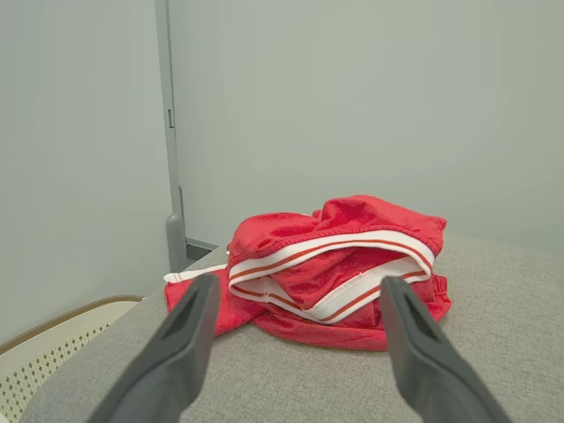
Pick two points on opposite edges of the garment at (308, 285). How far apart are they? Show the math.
Physical size ≈ 11.0 cm
Edges: (306, 343), (312, 214)
Size in pixels = √((312 − 306)² + (343 − 214)²) = 129 px
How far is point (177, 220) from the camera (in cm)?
87.3
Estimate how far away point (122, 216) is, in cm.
73.7
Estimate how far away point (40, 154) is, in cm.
57.4
